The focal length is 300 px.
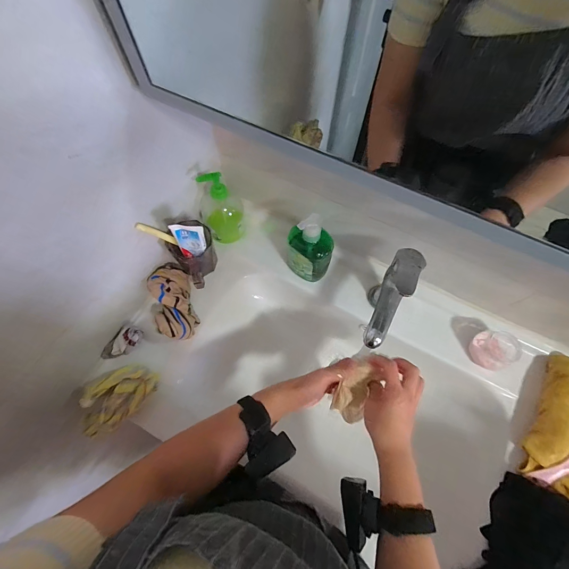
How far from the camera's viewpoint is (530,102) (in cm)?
42.9

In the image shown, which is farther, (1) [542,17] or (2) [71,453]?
(2) [71,453]

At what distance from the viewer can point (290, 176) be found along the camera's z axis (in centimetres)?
57.9

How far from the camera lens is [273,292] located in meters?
0.644

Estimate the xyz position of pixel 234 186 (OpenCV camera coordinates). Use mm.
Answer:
(-103, -200, 609)

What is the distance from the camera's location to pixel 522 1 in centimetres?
38.2

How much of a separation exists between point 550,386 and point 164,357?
2.217 ft

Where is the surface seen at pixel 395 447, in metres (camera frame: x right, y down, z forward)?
(0.144, 0.211, 0.384)

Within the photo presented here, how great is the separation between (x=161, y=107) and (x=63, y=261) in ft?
0.795

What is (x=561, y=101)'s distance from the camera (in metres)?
0.426

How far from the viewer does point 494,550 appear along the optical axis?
0.422 m

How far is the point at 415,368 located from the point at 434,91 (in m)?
0.446

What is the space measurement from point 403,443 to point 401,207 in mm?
390

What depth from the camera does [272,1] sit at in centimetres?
50.4

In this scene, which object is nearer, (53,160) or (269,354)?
(53,160)

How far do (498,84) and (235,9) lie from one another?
1.359 ft

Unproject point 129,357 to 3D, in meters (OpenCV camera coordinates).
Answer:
(-0.279, 0.131, 0.534)

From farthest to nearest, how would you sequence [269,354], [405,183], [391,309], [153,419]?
[269,354] > [405,183] > [153,419] > [391,309]

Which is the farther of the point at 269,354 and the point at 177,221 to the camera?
the point at 269,354

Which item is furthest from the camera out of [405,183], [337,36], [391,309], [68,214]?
[337,36]

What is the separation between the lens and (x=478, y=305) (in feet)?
1.855

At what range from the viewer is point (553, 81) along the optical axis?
1.339 ft

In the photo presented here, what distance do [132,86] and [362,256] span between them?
454 millimetres
